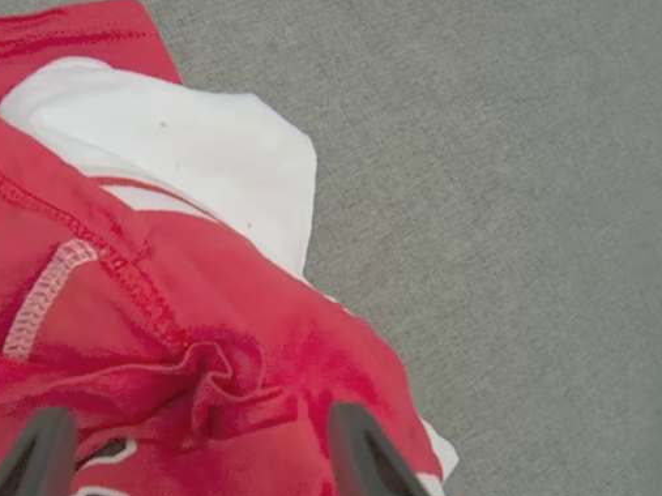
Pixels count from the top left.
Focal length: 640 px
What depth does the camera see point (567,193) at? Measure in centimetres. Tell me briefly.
Point (567,193) lies at roughly 31.4 cm from the camera.
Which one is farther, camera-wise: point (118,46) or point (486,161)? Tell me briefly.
Seen from the camera, of point (118,46) and point (486,161) the further one is point (486,161).
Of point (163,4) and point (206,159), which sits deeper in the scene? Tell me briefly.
Of point (163,4) and point (206,159), the camera is farther from point (163,4).
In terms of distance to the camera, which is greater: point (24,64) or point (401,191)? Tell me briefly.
Depth comparison of point (24,64) and point (401,191): the farther is point (401,191).
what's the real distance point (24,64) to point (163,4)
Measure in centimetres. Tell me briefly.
The estimated distance from point (163,4) to point (24,64) is 6.7 cm.
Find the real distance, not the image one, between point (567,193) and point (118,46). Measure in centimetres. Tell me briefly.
Taking depth into account, point (567,193) and point (118,46) are 20.3 cm apart.
